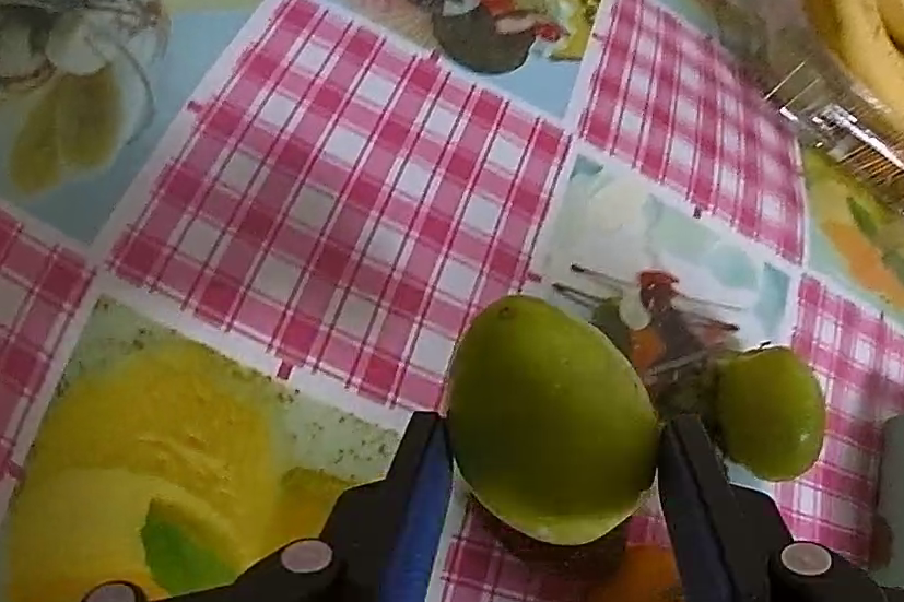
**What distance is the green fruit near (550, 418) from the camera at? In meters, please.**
0.105 m

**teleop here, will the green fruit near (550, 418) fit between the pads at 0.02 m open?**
no

